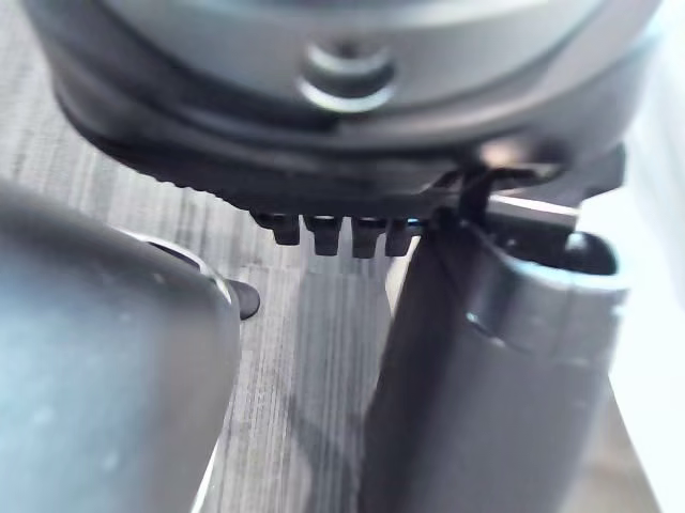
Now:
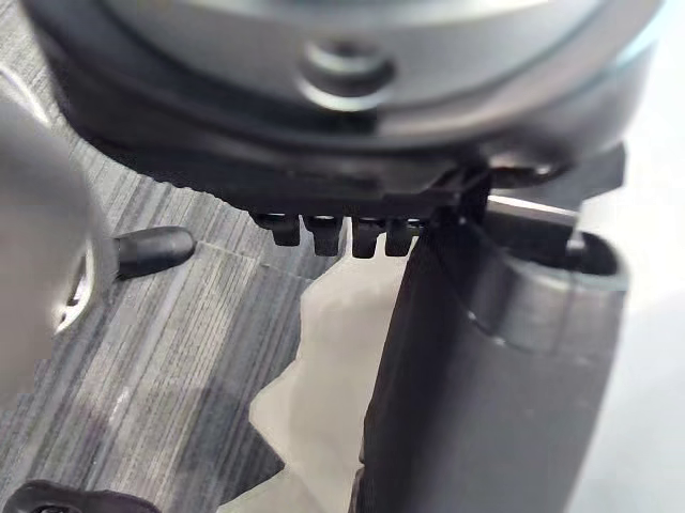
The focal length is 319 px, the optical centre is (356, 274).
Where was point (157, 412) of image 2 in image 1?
[256, 427]
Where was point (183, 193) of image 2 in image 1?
[221, 226]
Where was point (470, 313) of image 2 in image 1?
on the gripper
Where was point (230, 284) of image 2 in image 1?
[285, 297]
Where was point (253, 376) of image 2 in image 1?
[328, 374]
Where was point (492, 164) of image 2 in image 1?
on the gripper
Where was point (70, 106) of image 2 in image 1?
on the gripper
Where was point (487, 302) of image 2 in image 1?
on the gripper
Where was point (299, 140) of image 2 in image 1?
on the gripper
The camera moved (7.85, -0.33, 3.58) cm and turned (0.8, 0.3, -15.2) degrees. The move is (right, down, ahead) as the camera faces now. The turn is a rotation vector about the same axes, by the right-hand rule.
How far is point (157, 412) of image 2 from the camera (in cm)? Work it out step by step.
In image 1: (256, 427)
Lens distortion: small
With the camera's turn undone = (256, 427) rotated by (-0.8, -0.3, 15.2) degrees = (216, 401)
Disparity in x = 216 − 157 = 59 px
Pixels from centre = 216 − 356 = -140 px
Depth = (focal length × move right − pixels from centre × move ahead) / disparity = (319 × 7.85 − (-140) × 3.58) / 59 = (2504.15 − (-501.2)) / 59 = 3005.35 / 59 = 50.9 cm
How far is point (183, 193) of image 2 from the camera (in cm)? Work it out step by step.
In image 1: (221, 226)
Lens distortion: small
With the camera's turn undone = (221, 226) rotated by (-0.8, -0.3, 15.2) degrees = (236, 197)
Disparity in x = 236 − 183 = 53 px
Pixels from centre = 236 − 356 = -120 px
Depth = (focal length × move right − pixels from centre × move ahead) / disparity = (319 × 7.85 − (-120) × 3.58) / 53 = (2504.15 − (-429.6)) / 53 = 2933.75 / 53 = 55.4 cm
